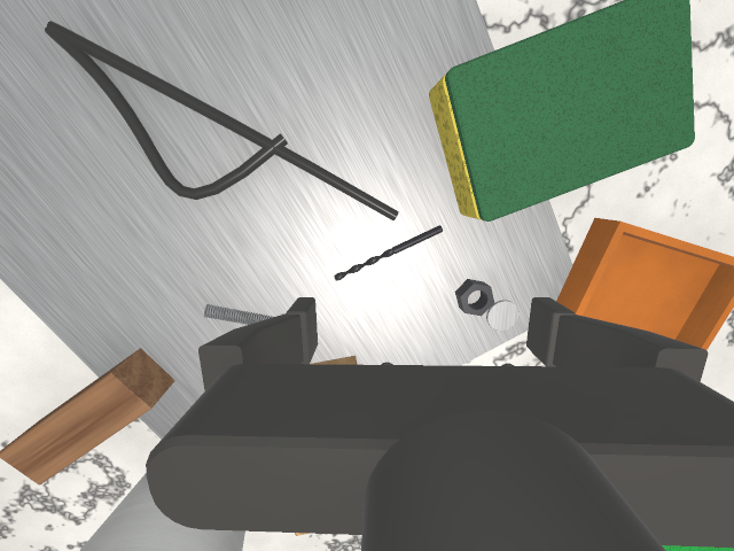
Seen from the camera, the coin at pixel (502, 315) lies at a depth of 20.2 centimetres.
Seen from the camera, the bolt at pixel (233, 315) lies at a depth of 18.0 centimetres.
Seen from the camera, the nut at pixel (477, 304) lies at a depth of 19.6 centimetres.
